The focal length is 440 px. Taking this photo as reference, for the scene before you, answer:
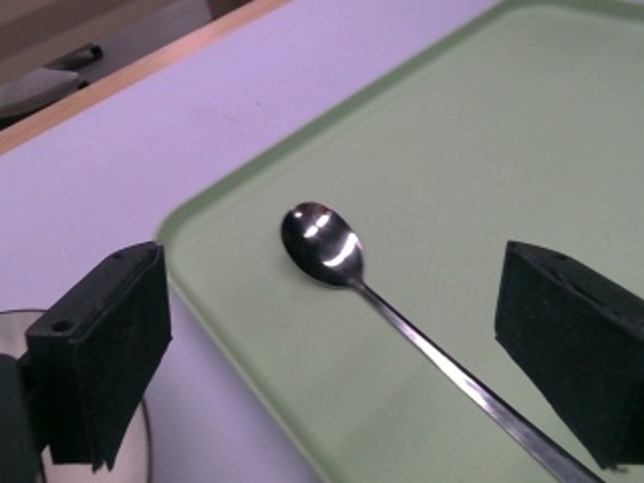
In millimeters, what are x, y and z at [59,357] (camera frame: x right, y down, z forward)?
(-39, 17, 61)

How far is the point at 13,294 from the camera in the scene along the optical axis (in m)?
0.242

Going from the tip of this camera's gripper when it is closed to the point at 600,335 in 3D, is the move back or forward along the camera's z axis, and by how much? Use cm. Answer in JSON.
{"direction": "back", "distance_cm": 4.1}

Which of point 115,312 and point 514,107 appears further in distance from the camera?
point 514,107

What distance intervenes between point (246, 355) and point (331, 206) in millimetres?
99

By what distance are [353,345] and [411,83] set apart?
211 millimetres

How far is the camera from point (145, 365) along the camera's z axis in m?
0.085

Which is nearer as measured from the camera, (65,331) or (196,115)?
(65,331)

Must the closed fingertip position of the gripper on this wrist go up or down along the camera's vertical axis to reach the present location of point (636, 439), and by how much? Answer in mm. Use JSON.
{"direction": "down", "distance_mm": 23}

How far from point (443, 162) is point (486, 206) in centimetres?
4.2

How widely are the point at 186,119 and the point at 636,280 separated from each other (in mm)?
302

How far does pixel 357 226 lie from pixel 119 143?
0.687ft

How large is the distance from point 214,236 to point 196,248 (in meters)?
0.012

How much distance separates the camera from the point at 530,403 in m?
0.171

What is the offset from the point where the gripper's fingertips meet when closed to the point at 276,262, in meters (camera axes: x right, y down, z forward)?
(-0.025, 0.004, 0.117)

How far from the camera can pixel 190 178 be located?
11.40 inches

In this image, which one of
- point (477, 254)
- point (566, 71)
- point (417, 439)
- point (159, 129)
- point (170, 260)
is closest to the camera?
point (417, 439)

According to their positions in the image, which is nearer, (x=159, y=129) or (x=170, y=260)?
(x=170, y=260)

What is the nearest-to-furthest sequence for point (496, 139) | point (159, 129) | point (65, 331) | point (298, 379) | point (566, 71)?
point (65, 331), point (298, 379), point (496, 139), point (566, 71), point (159, 129)

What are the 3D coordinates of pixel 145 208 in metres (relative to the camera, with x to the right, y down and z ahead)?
(-0.115, -0.022, 0.275)

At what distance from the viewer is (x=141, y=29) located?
1.944m

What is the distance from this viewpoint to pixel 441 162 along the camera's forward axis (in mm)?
264

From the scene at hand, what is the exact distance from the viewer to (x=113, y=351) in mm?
71

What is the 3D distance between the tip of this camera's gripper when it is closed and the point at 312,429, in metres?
0.089

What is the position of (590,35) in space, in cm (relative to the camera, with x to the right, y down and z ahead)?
(19.3, -14.9, 33.0)

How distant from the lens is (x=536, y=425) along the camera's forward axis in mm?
166

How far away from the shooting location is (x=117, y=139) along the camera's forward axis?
0.332 m
